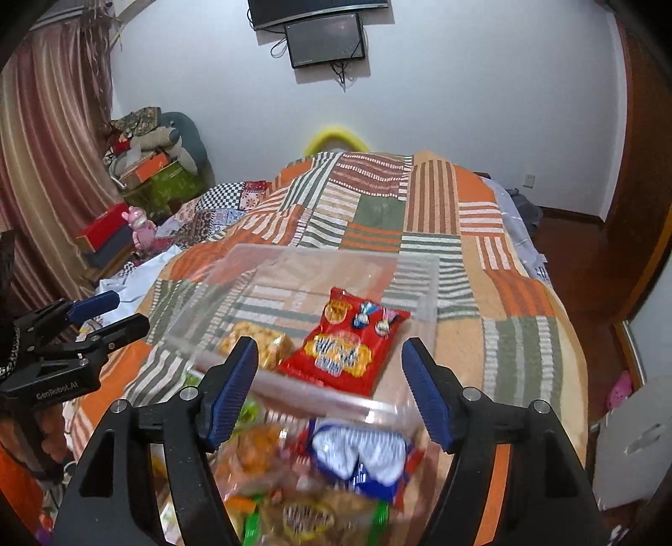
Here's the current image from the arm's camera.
Pixel [212, 411] lies at roughly 69 millimetres from the camera.
Between pixel [124, 156] and pixel [409, 300], the one lying at greater depth is pixel [124, 156].
The distance of pixel [124, 156] from pixel [409, 300] is about 1912 millimetres.
In the real scene, pixel [299, 494] and pixel [212, 411] are separated by 156 millimetres, point to point.
Pixel [497, 118] appears at a camera distance of 1024 millimetres.
